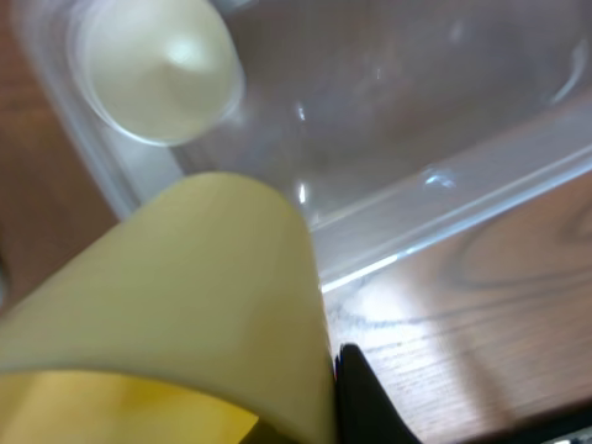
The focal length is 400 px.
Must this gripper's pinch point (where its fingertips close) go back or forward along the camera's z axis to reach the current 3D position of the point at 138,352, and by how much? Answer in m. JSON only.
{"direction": "back", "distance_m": 0.038}

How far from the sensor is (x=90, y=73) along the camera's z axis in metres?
0.191

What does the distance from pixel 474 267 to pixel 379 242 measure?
7.9 cm

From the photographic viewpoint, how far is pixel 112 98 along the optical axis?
19.5 cm

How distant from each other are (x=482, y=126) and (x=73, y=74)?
288mm

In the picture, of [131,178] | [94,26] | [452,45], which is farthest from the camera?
[131,178]

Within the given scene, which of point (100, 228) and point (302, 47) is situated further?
point (100, 228)

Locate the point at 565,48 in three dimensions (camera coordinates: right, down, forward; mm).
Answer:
(187, -120, 264)

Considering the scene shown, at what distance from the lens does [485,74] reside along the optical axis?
27.0cm

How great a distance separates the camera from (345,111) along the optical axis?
0.280m

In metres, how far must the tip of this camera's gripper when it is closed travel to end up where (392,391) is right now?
0.275

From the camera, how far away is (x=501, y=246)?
30.0 centimetres

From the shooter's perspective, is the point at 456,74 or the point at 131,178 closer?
the point at 456,74

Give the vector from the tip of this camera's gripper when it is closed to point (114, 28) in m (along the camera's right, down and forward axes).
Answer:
(-0.089, -0.123, 0.095)

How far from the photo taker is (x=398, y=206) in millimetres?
296

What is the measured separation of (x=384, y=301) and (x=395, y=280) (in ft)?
0.064

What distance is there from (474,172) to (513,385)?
0.625 feet

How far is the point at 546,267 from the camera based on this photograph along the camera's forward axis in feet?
0.995

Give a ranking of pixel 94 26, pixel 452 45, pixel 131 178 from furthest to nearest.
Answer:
pixel 131 178, pixel 452 45, pixel 94 26

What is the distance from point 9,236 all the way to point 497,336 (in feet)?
1.280

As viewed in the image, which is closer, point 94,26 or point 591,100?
point 94,26

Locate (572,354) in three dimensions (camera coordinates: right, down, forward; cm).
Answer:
(23.4, 11.2, 32.1)

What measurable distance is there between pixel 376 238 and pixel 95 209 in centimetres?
21.1

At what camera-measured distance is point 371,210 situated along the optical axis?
0.297m

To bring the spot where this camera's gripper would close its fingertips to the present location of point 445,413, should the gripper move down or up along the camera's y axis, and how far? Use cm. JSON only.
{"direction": "down", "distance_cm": 13.3}

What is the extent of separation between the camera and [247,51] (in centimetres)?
27.3

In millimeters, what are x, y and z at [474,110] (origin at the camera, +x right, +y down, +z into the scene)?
(127, -79, 277)
